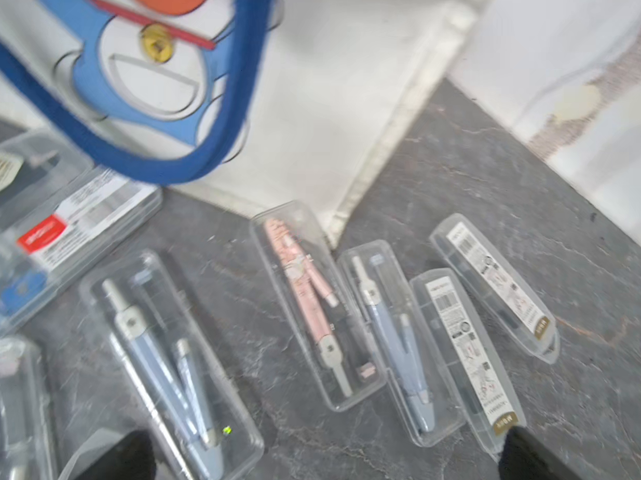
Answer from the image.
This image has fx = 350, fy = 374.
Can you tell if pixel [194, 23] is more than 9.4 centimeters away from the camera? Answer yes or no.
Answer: Yes
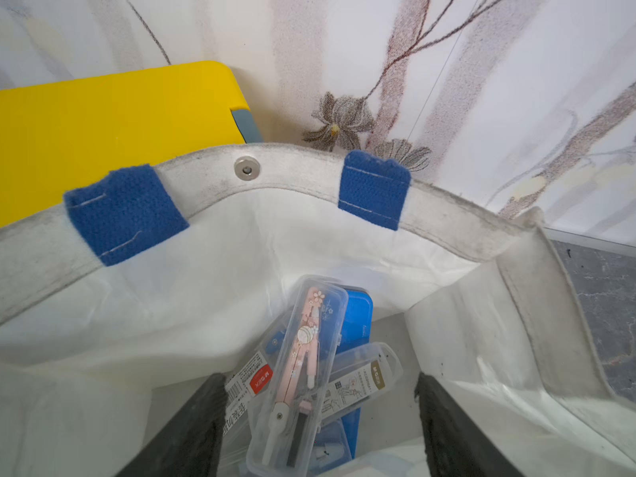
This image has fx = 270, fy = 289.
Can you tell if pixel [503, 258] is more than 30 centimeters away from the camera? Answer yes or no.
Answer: No
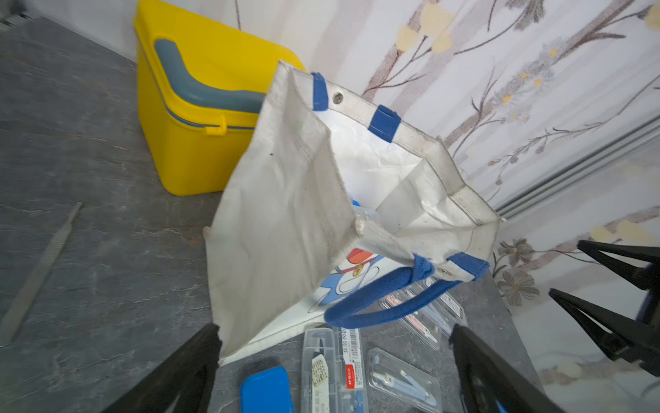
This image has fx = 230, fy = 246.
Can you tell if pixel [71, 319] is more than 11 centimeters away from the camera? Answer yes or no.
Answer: Yes
